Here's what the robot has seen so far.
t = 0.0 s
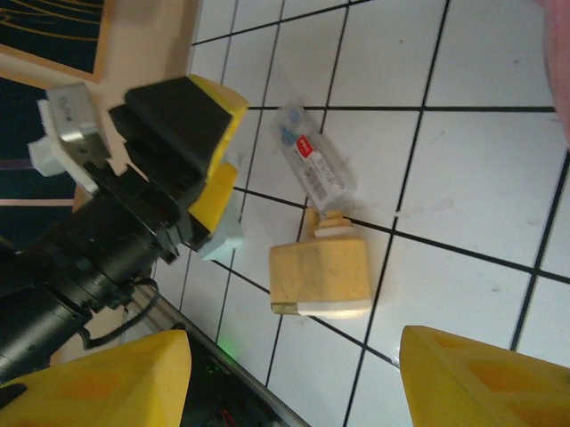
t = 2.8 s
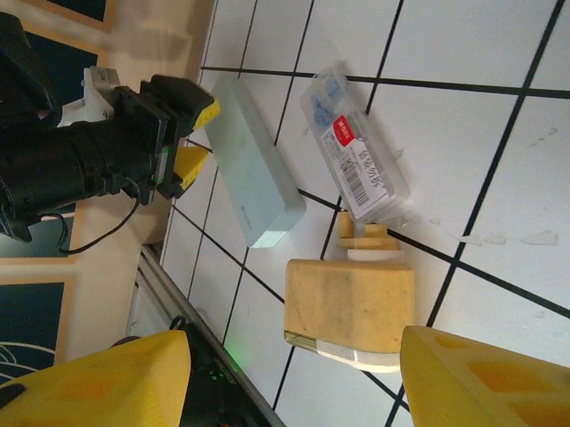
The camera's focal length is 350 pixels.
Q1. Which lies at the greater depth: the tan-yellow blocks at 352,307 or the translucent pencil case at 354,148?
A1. The translucent pencil case

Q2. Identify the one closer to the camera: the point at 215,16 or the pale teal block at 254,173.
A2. The pale teal block at 254,173

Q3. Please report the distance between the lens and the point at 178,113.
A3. 29.2 centimeters

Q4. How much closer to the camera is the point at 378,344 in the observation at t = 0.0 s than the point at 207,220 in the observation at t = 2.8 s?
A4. 15.5 centimeters

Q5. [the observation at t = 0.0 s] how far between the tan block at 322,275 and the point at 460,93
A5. 16.9 centimeters

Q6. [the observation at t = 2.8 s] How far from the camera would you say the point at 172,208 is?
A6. 52.4 centimeters

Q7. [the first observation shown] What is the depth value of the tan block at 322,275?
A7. 27.4 centimeters

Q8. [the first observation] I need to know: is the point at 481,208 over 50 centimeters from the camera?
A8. No

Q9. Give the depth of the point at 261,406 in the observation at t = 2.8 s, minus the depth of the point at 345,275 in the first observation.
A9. 6.3 centimeters

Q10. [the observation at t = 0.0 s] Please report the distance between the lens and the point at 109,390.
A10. 6.3 centimeters

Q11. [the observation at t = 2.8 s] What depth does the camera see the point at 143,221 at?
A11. 60.0 centimeters

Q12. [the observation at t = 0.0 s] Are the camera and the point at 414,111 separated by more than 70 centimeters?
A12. No

